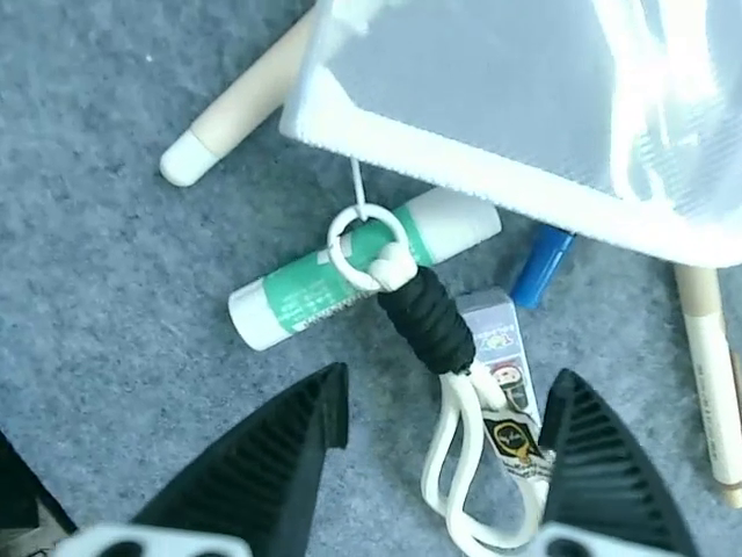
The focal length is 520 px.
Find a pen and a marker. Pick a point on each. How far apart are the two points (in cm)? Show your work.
Pen: pixel (238, 109), depth ≈ 14.3 cm
Marker: pixel (538, 265), depth ≈ 15.8 cm
Offset in the image plane ≈ 9.6 cm
Depth offset = 15.8 − 14.3 = 1.5 cm
Straight-line distance = √(offset in the image plane² + depth offset²) = √(9.6² + 1.5²) = 9.7 cm
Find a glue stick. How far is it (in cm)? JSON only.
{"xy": [313, 287], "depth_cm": 14.9}
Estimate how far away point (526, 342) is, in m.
0.175
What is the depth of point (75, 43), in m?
0.145
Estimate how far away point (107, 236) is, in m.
0.161
